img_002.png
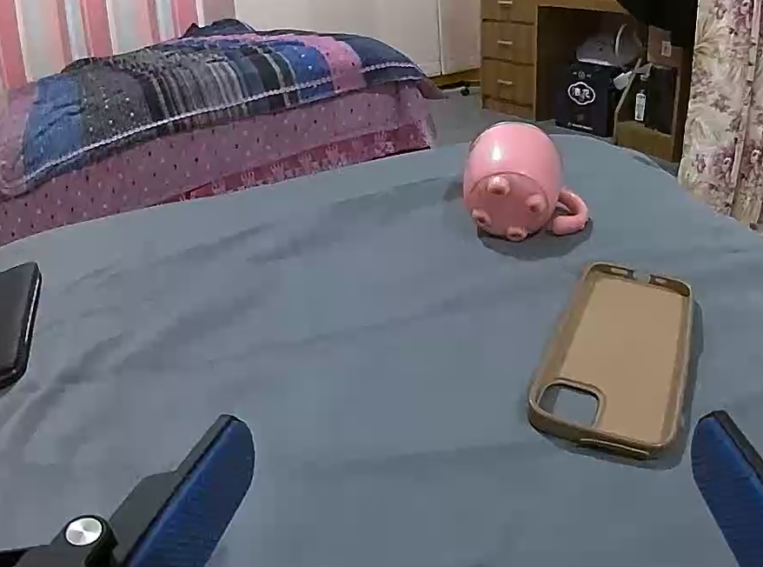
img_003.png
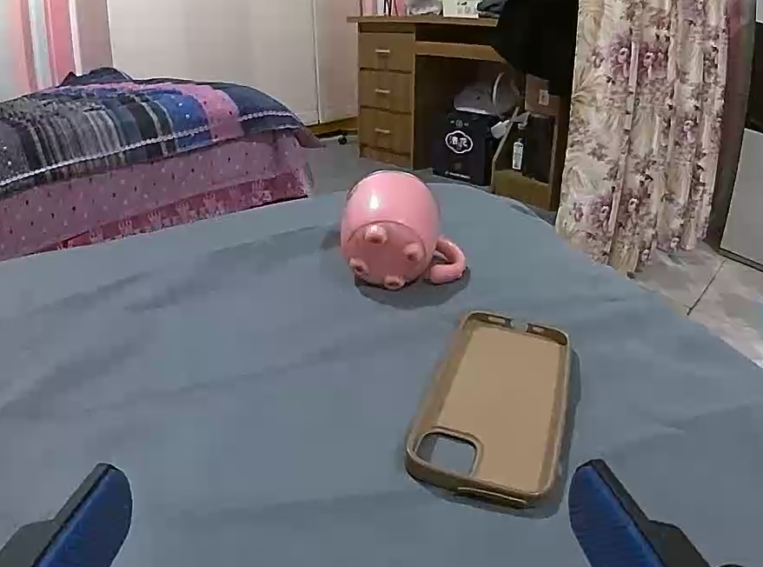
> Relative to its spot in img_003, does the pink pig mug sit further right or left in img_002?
right
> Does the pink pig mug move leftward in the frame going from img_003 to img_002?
no
